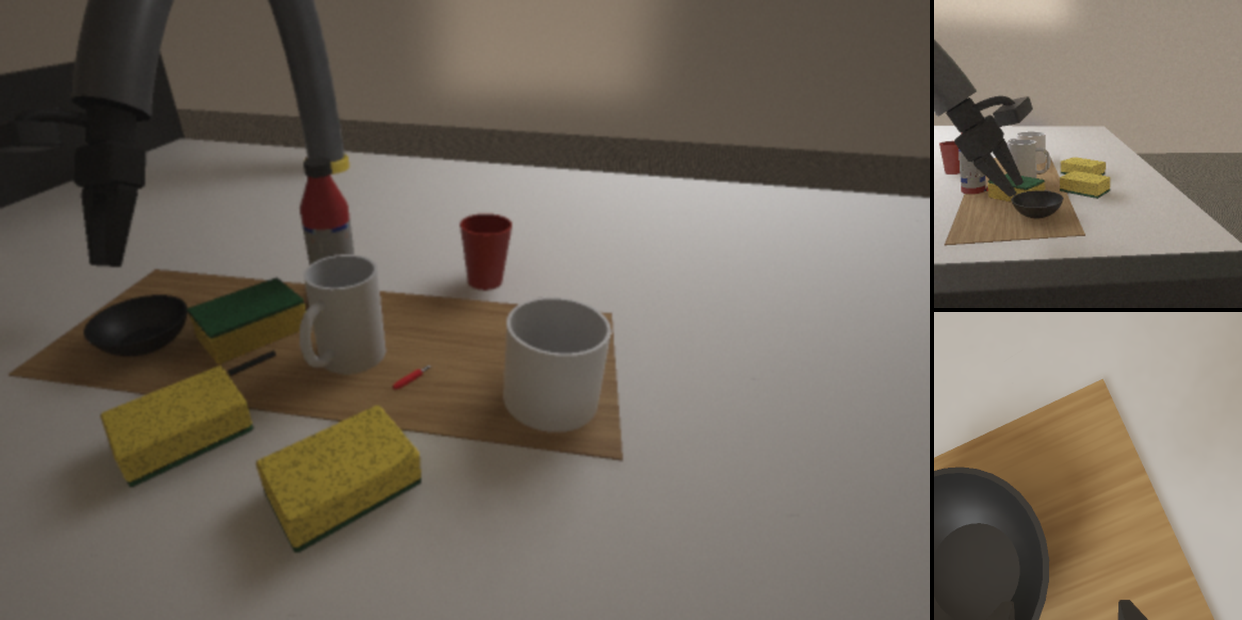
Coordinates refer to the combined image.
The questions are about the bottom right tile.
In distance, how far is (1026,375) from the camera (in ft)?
0.77

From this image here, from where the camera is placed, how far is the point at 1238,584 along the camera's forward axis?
181 mm

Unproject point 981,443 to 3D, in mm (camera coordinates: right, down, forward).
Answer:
(-63, -13, 223)

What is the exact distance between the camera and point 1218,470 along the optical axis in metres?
0.20

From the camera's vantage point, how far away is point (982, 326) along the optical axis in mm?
249

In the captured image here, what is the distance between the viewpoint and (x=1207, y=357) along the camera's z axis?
21.6 cm

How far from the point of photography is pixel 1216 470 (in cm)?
19.8

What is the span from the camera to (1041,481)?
0.688 ft

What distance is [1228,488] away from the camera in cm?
19.4

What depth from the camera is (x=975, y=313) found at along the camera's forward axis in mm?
253
